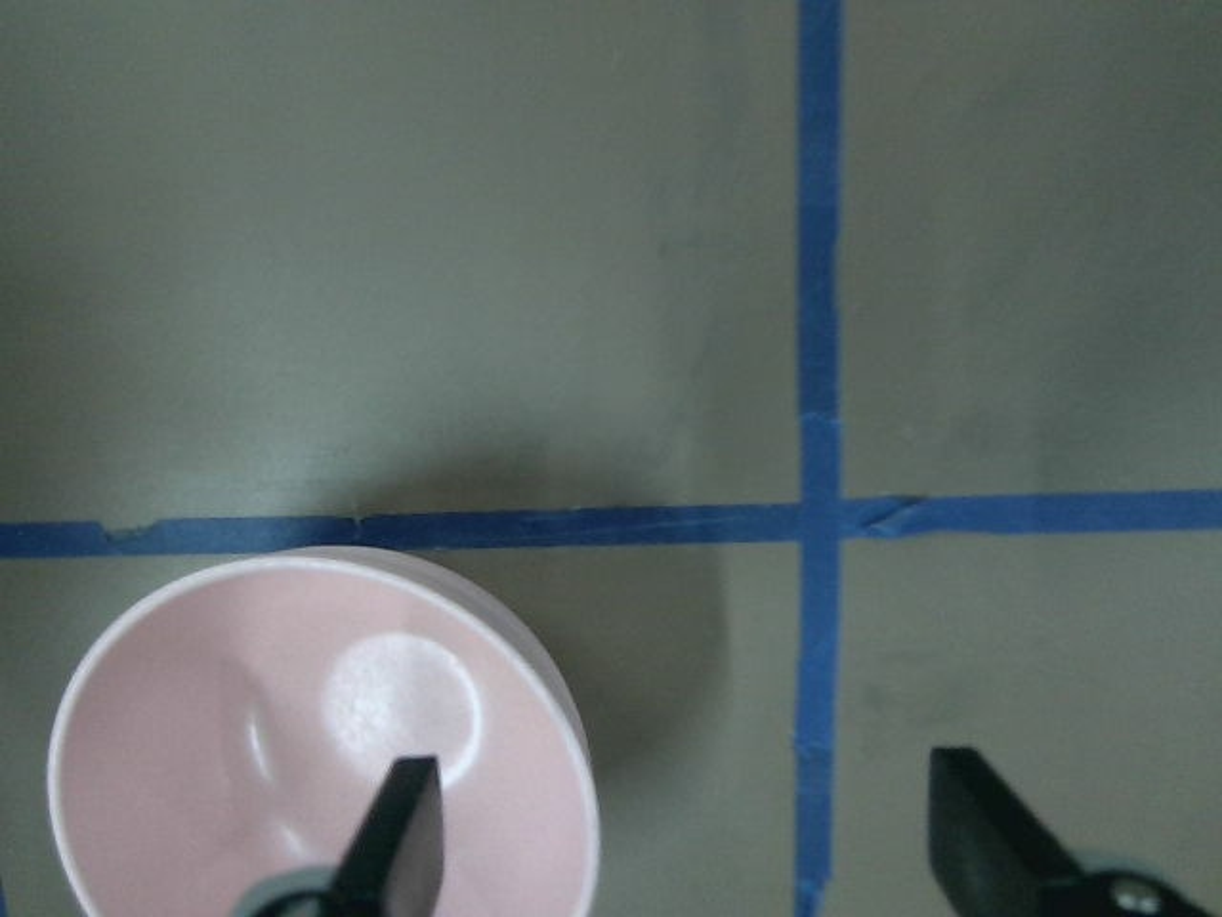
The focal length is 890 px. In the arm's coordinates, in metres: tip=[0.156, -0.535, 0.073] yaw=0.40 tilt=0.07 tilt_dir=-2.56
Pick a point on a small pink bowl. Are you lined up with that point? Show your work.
Small pink bowl: pixel (235, 721)
Where the gripper would land: (683, 651)
Offset right in the image ≈ -0.118 m
Offset up in the image ≈ -0.017 m
Image right, in the arm's axes = (cos(yaw), sin(yaw)) = (cos(0.40), sin(0.40)) = (0.921, 0.389)
Image up, in the arm's axes = (-sin(yaw), cos(yaw)) = (-0.389, 0.921)
Move = offset right × image right + offset up × image up = -0.118 × (0.921, 0.389) + (-0.017) × (-0.389, 0.921) = (-0.102, -0.062) m
New position = tip + move = (0.156, -0.535) + (-0.102, -0.062) = (0.054, -0.597) m
Distance to move = √((-0.102)² + (-0.062)²) = 0.119 m
Lined up (within 0.02 m)? 0.119 ≥ 0.02, so no
